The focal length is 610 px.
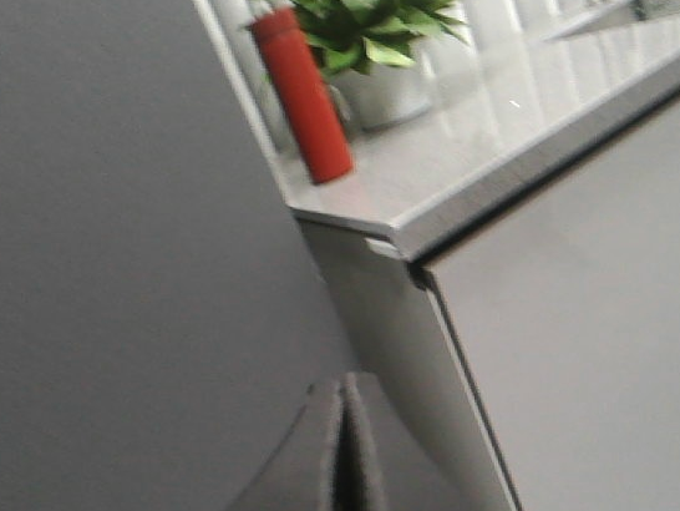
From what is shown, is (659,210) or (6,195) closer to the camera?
(6,195)

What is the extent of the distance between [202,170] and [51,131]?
0.347ft

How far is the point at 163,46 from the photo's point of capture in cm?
44.2

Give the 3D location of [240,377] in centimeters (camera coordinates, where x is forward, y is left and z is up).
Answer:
(50.6, 8.2, -10.0)

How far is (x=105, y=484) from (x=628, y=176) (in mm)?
667

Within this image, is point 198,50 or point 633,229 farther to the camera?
point 633,229

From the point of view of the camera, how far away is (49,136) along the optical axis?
1.359 ft

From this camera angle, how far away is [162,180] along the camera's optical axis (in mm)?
455

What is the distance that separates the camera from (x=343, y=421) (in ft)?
0.315

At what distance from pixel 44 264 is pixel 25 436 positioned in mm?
121

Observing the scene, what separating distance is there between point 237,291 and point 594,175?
0.470 m

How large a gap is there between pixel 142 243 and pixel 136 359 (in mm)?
87

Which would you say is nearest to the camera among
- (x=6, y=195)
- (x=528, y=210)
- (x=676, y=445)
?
(x=6, y=195)

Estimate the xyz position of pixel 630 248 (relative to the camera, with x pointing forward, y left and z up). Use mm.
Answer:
(782, -372, 9)

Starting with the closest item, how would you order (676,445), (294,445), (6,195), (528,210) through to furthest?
(294,445), (6,195), (528,210), (676,445)

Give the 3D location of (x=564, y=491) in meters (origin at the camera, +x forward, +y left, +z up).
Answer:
(0.801, -0.293, -0.307)

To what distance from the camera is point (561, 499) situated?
802 mm

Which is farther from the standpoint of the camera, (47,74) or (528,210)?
(528,210)

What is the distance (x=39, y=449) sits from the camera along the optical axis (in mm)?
436

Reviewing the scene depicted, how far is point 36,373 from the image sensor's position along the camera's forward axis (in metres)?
0.428

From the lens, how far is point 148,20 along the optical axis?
435 millimetres

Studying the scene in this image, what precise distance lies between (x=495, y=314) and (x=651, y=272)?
26.1 centimetres

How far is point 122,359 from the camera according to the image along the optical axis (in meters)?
0.456
